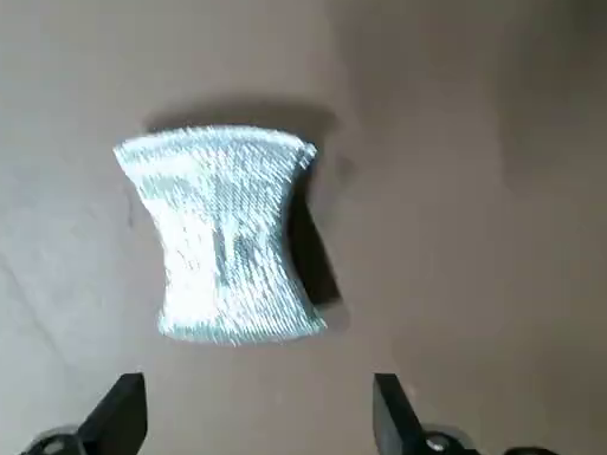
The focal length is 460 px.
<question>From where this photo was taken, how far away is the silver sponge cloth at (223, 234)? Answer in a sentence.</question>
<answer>The camera sees the silver sponge cloth at (223, 234) at a depth of 23.6 cm.</answer>
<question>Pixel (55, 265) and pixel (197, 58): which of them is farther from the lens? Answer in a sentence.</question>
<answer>Checking pixel (55, 265) against pixel (197, 58), the farther from the camera turns out to be pixel (55, 265).</answer>
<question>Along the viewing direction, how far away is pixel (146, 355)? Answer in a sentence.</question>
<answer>From where the picture was taken, pixel (146, 355) is about 27.4 cm away.</answer>
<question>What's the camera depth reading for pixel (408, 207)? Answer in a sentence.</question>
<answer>As far as I can tell, pixel (408, 207) is 24.6 cm from the camera.</answer>
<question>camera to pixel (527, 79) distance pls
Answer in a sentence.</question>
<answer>From where the picture was taken, pixel (527, 79) is about 22.5 cm away.</answer>
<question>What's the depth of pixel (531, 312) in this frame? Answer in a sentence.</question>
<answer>From the viewpoint of this photo, pixel (531, 312) is 27.0 cm away.</answer>
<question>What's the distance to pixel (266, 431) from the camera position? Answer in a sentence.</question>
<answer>The distance between the camera and pixel (266, 431) comes out to 29.6 cm.</answer>
